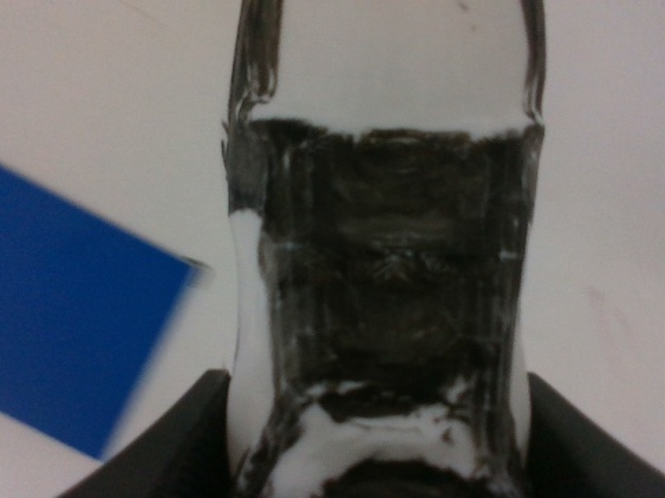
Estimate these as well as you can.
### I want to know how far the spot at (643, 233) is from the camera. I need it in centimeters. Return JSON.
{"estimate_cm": 29.0}

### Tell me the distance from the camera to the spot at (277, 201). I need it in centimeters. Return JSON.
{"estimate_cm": 8.0}

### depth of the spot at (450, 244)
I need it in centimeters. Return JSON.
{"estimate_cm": 8.1}

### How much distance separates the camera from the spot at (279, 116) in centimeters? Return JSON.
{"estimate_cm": 8.1}

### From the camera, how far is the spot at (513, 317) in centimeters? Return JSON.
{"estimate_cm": 29.0}

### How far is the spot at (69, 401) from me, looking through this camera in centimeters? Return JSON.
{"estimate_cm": 27.4}

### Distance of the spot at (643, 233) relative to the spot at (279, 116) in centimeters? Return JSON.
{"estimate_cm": 25.7}

